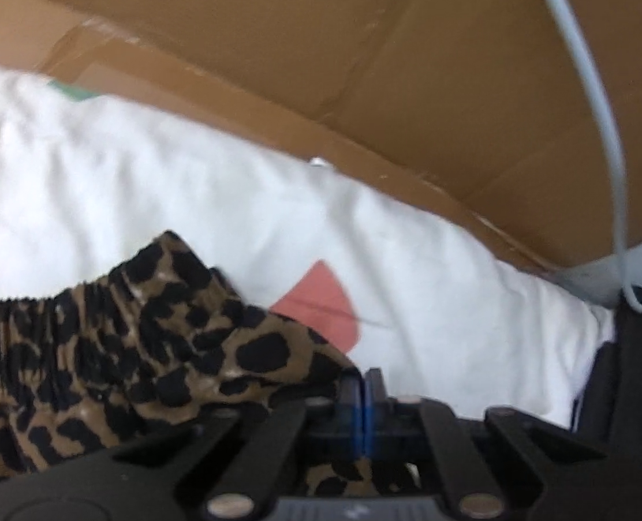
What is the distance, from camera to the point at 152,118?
221mm

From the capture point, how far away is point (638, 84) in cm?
18.4

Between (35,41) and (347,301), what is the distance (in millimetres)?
295

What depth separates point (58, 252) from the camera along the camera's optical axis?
188mm

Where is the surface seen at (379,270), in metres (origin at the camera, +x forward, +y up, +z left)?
(0.237, -0.006, -0.033)

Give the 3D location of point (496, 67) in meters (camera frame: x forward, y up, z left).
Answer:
(0.231, 0.124, -0.109)

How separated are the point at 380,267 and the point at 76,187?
177 mm

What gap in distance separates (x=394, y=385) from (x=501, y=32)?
0.215m

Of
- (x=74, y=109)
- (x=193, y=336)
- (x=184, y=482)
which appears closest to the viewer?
(x=184, y=482)

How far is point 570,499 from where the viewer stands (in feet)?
0.157

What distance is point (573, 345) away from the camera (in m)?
0.266

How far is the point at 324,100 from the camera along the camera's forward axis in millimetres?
307

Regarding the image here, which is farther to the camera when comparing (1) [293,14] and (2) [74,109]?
(1) [293,14]

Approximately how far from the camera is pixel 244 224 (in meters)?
0.224

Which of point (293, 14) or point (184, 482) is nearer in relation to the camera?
point (184, 482)

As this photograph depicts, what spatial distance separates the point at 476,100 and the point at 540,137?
5.8 cm

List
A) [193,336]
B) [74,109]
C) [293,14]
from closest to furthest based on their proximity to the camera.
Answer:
[193,336] < [74,109] < [293,14]

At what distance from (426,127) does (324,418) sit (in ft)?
0.845

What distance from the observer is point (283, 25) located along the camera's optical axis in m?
0.255

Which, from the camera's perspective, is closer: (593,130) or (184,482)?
(184,482)

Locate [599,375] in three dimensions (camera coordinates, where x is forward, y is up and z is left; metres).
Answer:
(0.252, -0.086, -0.204)

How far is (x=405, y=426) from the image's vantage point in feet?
0.330

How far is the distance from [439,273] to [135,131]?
0.198 m
